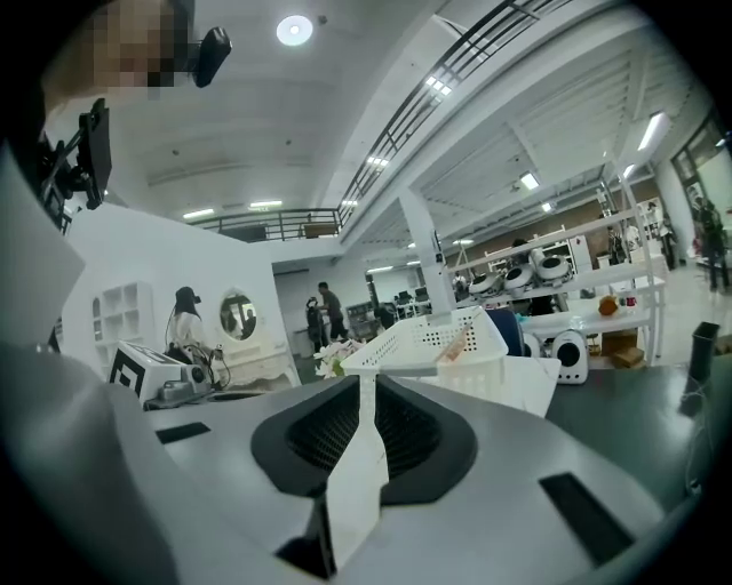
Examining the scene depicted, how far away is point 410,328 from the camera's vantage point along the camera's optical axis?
0.559 m

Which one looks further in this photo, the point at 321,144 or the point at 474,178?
the point at 321,144

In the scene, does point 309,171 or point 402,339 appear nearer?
point 402,339

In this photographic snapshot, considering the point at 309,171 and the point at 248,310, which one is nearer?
the point at 248,310

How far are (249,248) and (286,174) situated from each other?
14.484 feet

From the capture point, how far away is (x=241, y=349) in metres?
1.712

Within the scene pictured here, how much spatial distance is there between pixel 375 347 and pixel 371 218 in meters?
2.976

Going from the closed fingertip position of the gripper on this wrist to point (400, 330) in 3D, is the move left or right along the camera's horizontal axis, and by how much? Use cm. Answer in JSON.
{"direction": "right", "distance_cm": 11.8}

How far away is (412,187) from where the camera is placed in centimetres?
210.6

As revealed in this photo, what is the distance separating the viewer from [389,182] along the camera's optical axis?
2.328 m

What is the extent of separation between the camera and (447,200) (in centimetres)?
313.4

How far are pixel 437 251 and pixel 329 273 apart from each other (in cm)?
367.3

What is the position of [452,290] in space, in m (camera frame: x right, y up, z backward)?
(1.080, 0.012, -2.037)

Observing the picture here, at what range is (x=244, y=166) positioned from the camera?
384.8cm

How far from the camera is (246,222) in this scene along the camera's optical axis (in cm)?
365.5

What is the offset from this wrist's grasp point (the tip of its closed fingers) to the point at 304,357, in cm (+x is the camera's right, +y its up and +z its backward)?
(-162.1, -168.4, -418.0)

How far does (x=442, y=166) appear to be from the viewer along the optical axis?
1715 millimetres

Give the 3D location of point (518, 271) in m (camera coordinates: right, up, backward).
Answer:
(1.562, 0.209, -1.430)

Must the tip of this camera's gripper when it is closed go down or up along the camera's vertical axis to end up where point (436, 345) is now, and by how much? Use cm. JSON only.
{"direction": "down", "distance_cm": 11.9}

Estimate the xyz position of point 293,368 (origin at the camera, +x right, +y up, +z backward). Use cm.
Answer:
(-85.7, -90.5, -185.2)

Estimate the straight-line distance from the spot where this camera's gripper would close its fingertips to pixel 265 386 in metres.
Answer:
1.979

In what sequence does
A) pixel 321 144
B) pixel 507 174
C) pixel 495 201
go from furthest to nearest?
pixel 321 144, pixel 495 201, pixel 507 174

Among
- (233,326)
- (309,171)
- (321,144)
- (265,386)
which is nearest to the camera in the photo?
(265,386)

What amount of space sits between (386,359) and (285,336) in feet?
6.598

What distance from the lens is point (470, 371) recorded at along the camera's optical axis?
0.174 metres

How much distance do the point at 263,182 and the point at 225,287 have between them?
504.0 centimetres

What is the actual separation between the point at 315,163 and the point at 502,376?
645.5 cm
